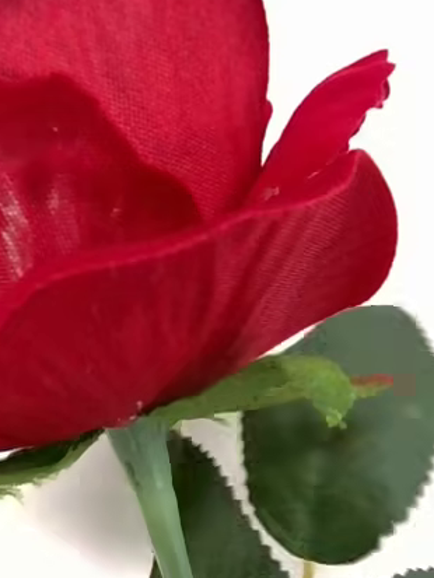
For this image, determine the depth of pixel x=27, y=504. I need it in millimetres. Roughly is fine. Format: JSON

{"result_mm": 147}

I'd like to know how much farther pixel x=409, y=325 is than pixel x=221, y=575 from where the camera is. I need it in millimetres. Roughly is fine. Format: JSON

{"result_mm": 46}

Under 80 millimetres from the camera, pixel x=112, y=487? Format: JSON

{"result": false}

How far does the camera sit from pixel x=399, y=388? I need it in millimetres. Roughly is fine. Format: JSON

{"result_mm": 159}

